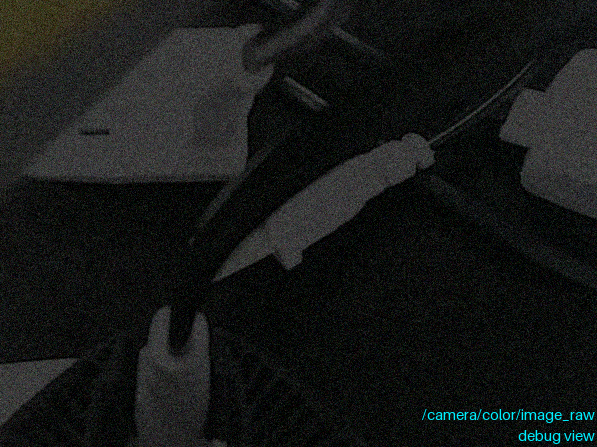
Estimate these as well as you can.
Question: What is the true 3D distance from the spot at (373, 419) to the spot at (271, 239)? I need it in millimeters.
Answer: ~44 mm

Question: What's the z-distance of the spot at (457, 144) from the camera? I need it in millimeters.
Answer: ~159 mm

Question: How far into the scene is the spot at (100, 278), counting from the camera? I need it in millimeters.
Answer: ~152 mm

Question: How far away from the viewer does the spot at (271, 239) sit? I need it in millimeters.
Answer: ~140 mm

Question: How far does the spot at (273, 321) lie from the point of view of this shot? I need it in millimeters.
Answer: ~151 mm

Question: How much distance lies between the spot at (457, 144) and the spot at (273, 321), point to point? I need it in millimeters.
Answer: ~55 mm

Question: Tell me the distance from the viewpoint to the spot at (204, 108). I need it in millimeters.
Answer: ~136 mm

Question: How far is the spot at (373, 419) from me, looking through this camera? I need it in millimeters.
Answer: ~147 mm

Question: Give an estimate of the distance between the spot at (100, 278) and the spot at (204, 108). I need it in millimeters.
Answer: ~45 mm

